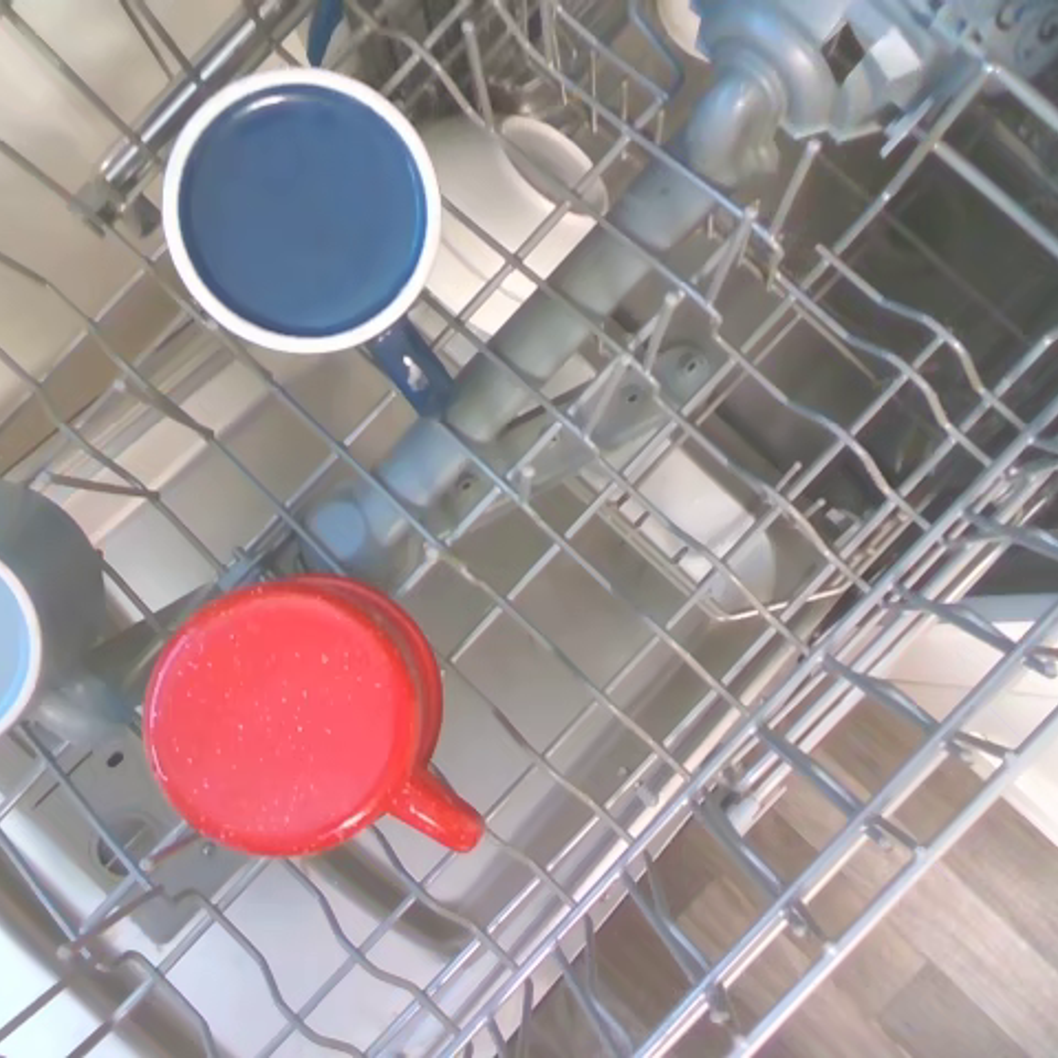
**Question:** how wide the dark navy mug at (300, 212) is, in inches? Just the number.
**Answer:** 3.2

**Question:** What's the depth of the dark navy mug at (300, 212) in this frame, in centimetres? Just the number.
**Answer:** 41.3

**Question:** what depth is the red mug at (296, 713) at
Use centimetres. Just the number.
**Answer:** 38.5

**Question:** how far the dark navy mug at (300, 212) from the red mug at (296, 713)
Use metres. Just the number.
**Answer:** 0.155

